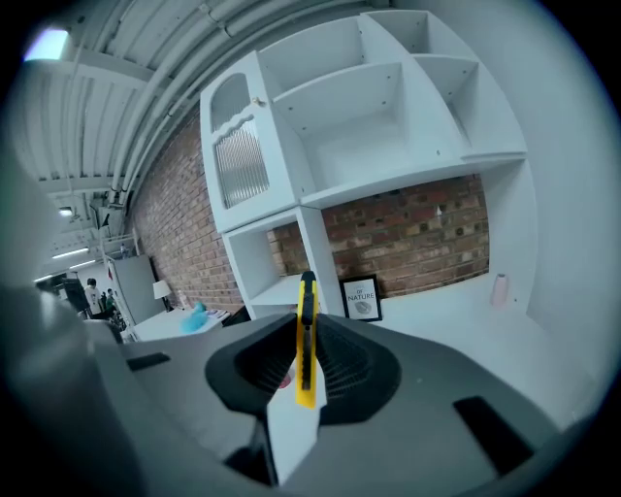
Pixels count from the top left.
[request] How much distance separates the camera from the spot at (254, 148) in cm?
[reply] Its depth is about 34.9 cm.
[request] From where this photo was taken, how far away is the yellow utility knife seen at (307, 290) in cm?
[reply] It's about 12.7 cm away.
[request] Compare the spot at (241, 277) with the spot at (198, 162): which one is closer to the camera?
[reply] Closer: the spot at (241, 277)
